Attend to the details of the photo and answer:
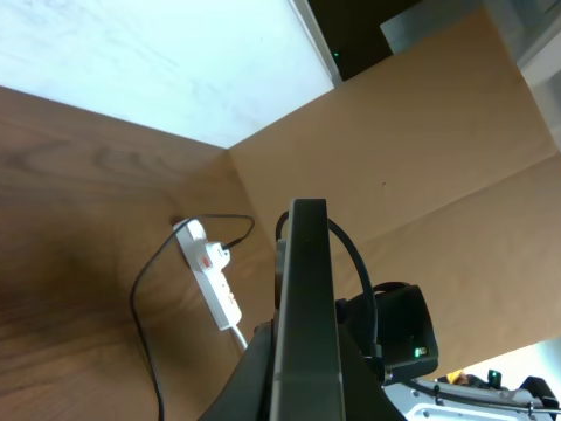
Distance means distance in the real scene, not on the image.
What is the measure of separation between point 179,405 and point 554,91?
3478 mm

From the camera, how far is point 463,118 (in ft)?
2.953

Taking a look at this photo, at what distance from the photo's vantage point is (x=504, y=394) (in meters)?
0.353

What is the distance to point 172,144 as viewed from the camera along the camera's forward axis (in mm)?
838

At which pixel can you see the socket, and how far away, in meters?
(212, 275), 0.681 meters

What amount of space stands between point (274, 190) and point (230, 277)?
1.159 feet

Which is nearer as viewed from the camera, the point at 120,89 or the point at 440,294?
the point at 120,89

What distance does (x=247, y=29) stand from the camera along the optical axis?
596 millimetres

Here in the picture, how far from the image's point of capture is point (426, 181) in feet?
3.077

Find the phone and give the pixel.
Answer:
(309, 316)

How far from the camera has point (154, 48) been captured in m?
0.548

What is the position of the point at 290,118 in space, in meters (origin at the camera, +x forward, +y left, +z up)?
(1.059, -0.030, 0.255)

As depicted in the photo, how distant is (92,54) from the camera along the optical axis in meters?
0.509

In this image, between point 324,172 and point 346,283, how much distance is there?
0.308m

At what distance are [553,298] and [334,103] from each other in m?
0.728

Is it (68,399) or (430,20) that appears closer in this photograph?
(68,399)

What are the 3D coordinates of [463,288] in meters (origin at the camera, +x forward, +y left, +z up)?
(0.914, -0.459, -0.195)

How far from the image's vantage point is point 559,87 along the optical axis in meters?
2.789

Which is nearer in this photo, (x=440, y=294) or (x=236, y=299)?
(x=236, y=299)
